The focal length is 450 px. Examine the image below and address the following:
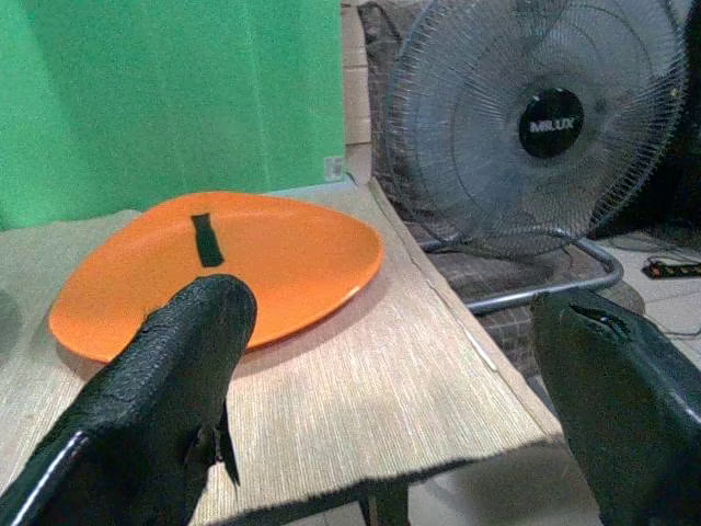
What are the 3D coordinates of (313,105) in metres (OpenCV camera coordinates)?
(-0.041, -0.159, 0.454)

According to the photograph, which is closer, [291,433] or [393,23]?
[291,433]

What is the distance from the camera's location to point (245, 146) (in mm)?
458

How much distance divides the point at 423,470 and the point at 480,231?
0.610 m

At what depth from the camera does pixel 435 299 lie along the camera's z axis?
1.013 feet

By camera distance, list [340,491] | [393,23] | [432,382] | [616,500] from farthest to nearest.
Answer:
[393,23], [432,382], [340,491], [616,500]

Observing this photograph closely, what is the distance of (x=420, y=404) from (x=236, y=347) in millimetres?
163

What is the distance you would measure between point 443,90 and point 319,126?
24.3 centimetres

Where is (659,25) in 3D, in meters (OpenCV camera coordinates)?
(0.426, -0.330, 0.619)

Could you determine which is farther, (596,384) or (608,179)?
(608,179)

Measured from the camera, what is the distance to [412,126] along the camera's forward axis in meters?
0.671

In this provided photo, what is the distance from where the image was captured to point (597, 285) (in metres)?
0.708

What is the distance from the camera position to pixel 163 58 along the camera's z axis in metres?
0.398

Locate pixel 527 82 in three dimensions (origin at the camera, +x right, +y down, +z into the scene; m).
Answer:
(0.240, -0.248, 0.614)

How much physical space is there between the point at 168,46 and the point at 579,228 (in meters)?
0.683

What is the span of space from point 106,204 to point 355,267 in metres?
0.288

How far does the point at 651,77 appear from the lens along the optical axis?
64.6 cm

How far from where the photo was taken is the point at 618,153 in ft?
2.257

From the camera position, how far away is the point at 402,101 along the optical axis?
0.659m

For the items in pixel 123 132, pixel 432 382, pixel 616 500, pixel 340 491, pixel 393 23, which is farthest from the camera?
pixel 393 23

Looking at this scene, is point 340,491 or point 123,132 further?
point 123,132

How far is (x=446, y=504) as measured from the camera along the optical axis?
776mm

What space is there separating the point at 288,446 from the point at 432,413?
0.073 m
